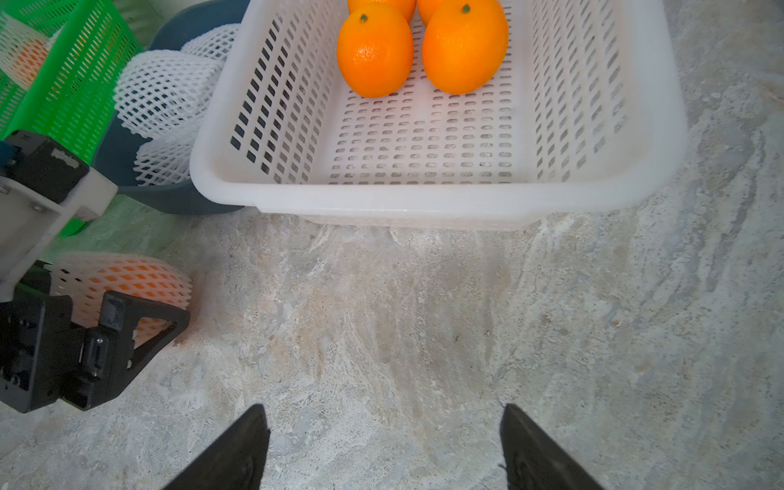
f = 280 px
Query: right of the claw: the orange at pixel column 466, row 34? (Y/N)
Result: Y
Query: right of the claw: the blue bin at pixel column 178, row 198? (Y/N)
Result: N
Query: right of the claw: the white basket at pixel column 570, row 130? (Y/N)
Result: Y
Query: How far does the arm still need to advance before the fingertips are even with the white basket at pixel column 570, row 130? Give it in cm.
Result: Counting only the direction the gripper points, the white basket at pixel column 570, row 130 is ahead of the jaw tips by 14.1 cm.
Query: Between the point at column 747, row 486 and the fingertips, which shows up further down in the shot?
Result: The point at column 747, row 486 is further down in the shot.
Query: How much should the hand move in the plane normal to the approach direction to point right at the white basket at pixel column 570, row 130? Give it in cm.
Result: The sideways and vertical offset from the gripper's axis to the white basket at pixel column 570, row 130 is 12.7 cm right and 7.8 cm up.
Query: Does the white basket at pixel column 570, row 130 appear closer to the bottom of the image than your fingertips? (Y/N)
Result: N.
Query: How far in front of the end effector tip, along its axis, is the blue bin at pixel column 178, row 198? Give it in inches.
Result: Counting only the direction the gripper points, the blue bin at pixel column 178, row 198 is ahead of the jaw tips by 7.7 in.
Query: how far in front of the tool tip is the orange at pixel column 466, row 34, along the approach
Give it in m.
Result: Counting only the direction the gripper points, the orange at pixel column 466, row 34 is ahead of the jaw tips by 0.223 m.
